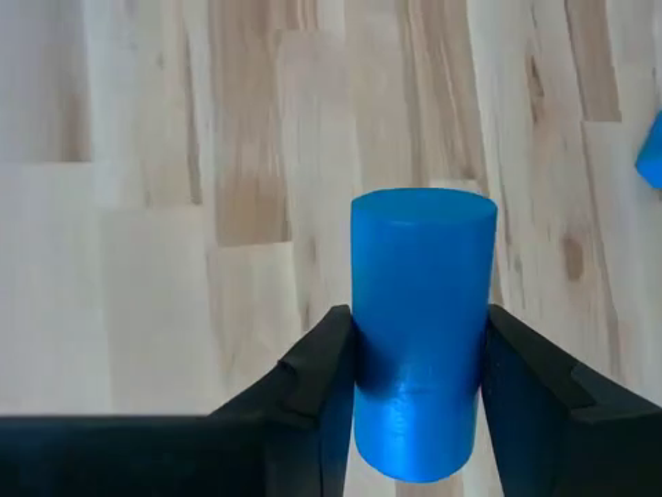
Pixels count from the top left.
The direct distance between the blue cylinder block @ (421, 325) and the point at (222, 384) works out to 16.5 cm.
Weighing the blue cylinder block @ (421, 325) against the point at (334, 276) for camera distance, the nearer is the blue cylinder block @ (421, 325).
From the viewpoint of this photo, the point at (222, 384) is 22.6 cm away.
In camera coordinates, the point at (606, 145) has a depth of 31.4 cm.
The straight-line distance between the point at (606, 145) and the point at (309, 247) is 24.0 cm.
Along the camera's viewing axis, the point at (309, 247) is 24.5 cm out.
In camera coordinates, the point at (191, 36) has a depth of 23.8 cm.
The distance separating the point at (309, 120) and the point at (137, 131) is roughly 8.7 cm.
